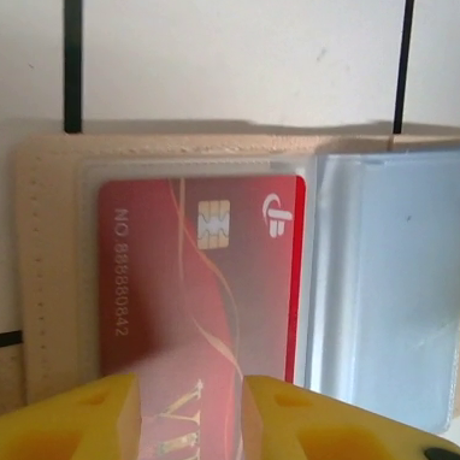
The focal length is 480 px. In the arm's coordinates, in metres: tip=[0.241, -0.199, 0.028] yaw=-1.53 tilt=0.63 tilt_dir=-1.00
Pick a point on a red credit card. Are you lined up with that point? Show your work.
Red credit card: pixel (199, 281)
Where the gripper would land if it went straight down: (157, 368)
Gap right in the picture ≈ 0.011 m
Gap up in the picture ≈ 0.019 m
Picture right, in the arm's axes = (cos(yaw), sin(yaw)) = (cos(-1.53), sin(-1.53)) = (0.041, -0.999)
Picture up, in the arm's axes = (-sin(yaw), cos(yaw)) = (0.999, 0.041)
Move = gap right × picture right + gap up × picture up = 0.011 × (0.041, -0.999) + 0.019 × (0.999, 0.041) = (0.019, -0.010) m
Target = tip + move = (0.241, -0.199) + (0.019, -0.010) = (0.260, -0.209) m
Distance to move = √(0.019² + (-0.010)²) = 0.021 m
Lined up (within 0.02 m)? 0.021 ≥ 0.02, so no
